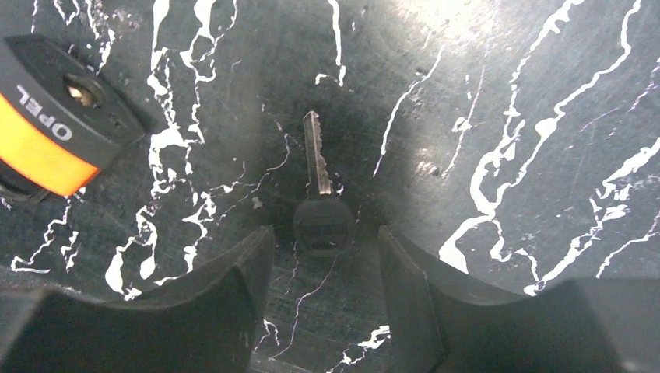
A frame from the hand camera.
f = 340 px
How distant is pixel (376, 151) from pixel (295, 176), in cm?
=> About 3.5 cm.
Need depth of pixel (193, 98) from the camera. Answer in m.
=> It's roughly 0.129 m from the lens.
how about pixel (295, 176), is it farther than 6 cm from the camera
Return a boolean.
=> True
